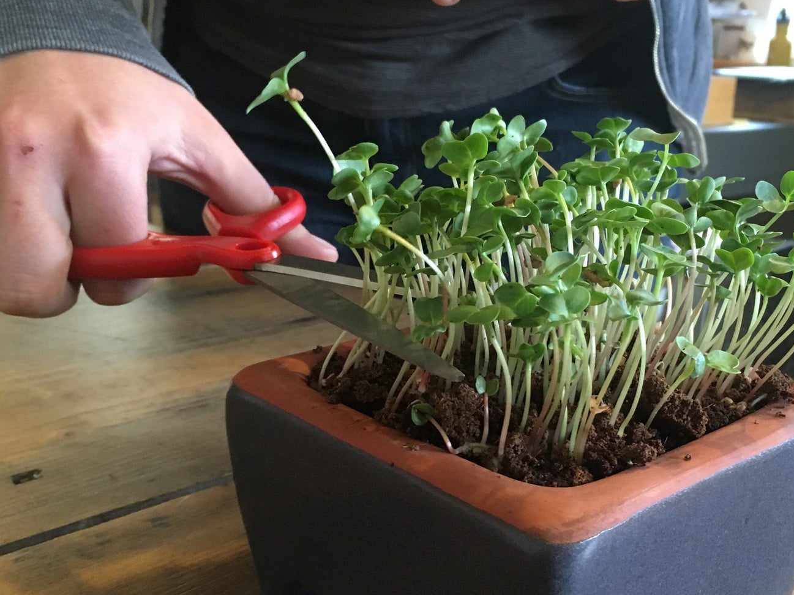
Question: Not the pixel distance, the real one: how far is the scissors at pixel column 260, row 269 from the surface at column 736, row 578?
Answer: Just about 206 mm.

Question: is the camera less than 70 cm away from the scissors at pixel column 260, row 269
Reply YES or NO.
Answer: YES

